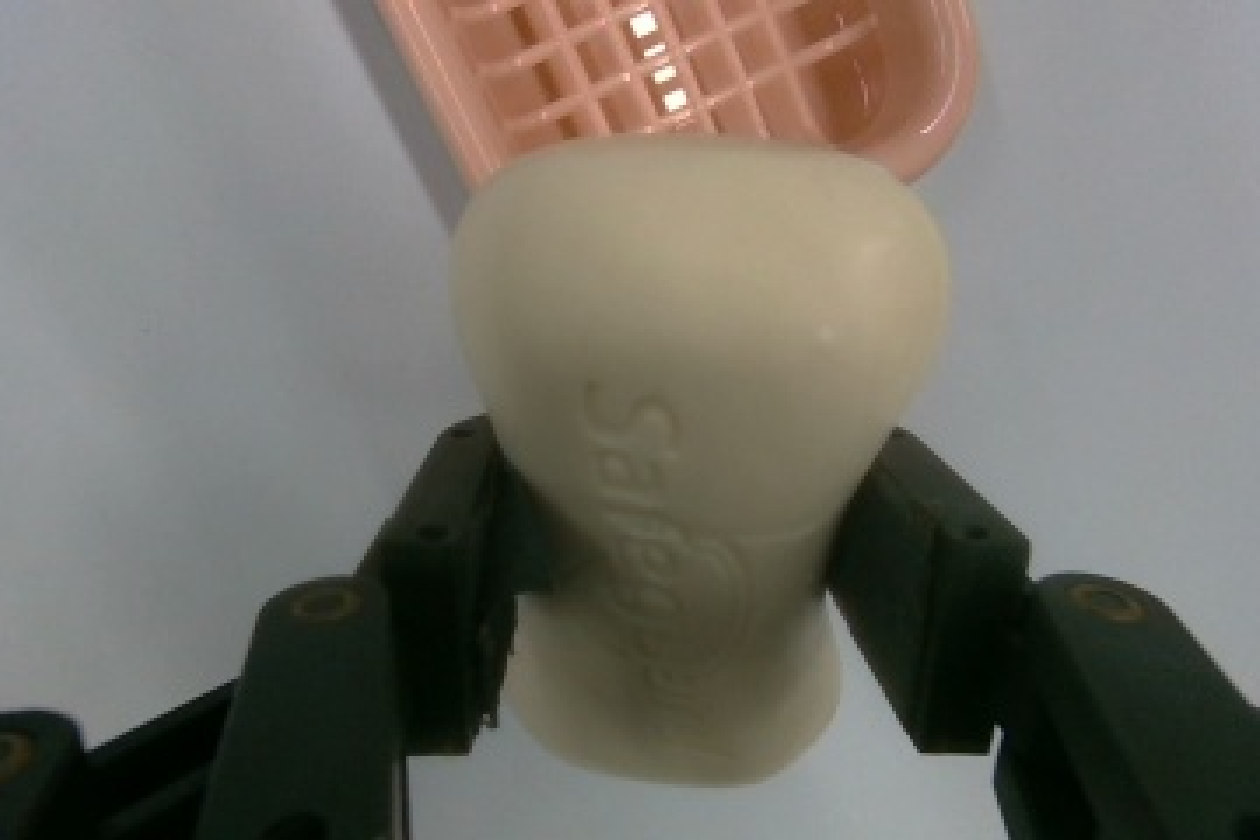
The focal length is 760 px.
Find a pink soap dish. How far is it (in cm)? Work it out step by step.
Location: (701, 68)
Edges: (425, 92), (971, 92)
Size in pixels = 971 − 425 = 546 px
Actual size ≈ 9.4 cm
Depth = focal length × actual size / size in pixels = 760 × 9.4 / 546 = 13.1 cm
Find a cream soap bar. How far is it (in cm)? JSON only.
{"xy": [698, 435], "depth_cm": 7.6}
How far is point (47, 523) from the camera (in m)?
0.156
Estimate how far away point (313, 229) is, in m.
0.149
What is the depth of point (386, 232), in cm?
15.0
